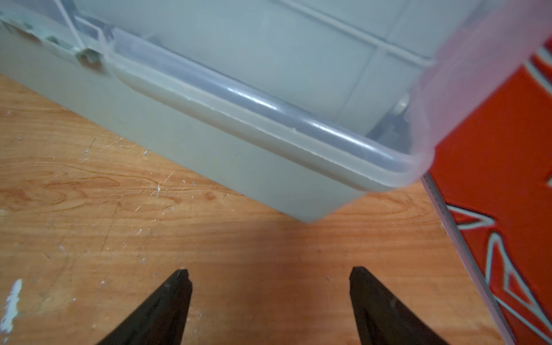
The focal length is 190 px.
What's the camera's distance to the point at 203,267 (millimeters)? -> It's about 156 millimeters away.
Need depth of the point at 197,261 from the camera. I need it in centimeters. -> It's about 15.8 centimeters away.
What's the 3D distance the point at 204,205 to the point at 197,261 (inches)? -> Straight line: 1.8 inches.
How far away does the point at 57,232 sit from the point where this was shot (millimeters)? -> The camera is 149 millimeters from the point at 57,232.
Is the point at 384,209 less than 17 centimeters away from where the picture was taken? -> no
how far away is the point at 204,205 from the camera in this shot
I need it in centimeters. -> Its depth is about 18.3 centimeters.
